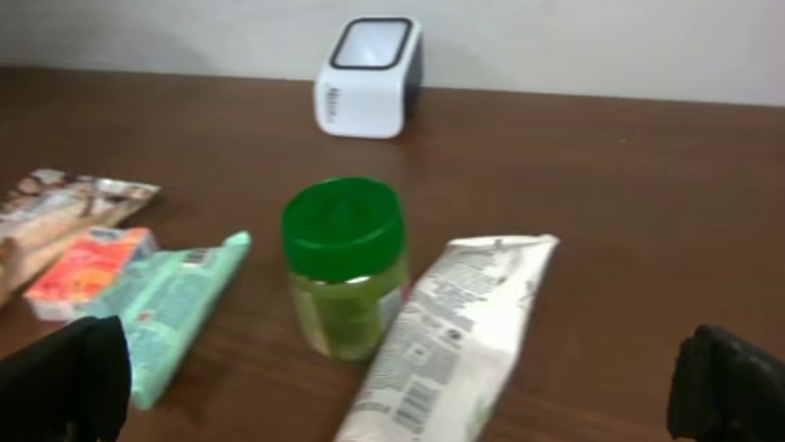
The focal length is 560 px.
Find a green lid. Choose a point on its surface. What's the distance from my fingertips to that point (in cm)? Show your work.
Where the fingertips would meet: at (390, 354), depth ≈ 9.5 cm
Green lid: at (340, 219), depth ≈ 29.5 cm
Ahead = object depth - fingertip depth = 29.5 - 9.5 = 20.0 cm
Right of the fingertips ≈ -2.7 cm
Down from the fingertips ≈ 0.3 cm
Distance = sqrt(ahead^2 + right^2 + down^2) = sqrt(20.0^2 + (-2.7)^2 + 0.3^2) = 20.2 cm
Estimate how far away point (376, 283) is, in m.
0.29
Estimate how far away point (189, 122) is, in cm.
63.4
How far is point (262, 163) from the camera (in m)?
0.54
